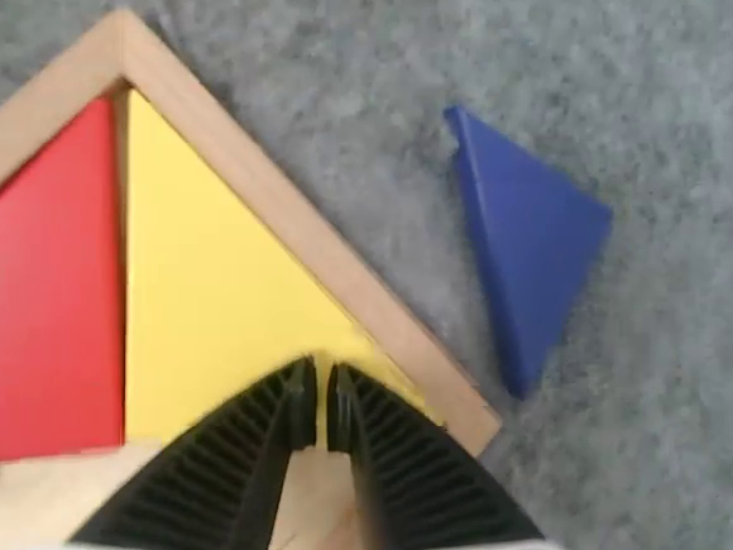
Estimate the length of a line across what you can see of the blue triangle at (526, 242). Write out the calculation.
True span ≈ 3.3 cm
Edges: (473, 256), (610, 222)
Span in the image = √((610 - 473)² + (256 - 222)²) = 141 px
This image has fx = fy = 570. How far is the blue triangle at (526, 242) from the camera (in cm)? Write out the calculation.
Distance from the camera = focal length × true span / span in the image = 570 × 3.3 / 141 = 13.3 cm
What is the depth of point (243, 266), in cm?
12.1
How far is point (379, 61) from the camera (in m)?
0.130
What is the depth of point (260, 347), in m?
0.124
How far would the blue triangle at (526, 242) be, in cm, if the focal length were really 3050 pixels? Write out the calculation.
Distance from the camera = focal length × true span / span in the image = 3050 × 3.3 / 141 = 71.4 cm
